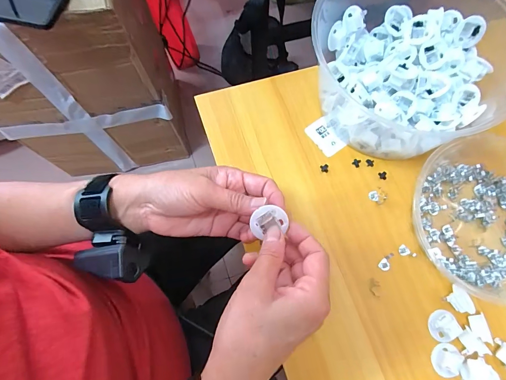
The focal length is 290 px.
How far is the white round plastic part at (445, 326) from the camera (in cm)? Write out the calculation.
Opposite edges: (427, 328), (462, 328)
Real span ≈ 3.7 cm
Span in the image = 462 - 427 = 35 px
Depth = focal length × real span / span in the image = 290 × 3.7 / 35 = 30.7 cm
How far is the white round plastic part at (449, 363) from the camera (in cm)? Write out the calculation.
Opposite edges: (447, 343), (447, 378)
Real span ≈ 3.7 cm
Span in the image = 378 - 343 = 35 px
Depth = focal length × real span / span in the image = 290 × 3.7 / 35 = 30.7 cm
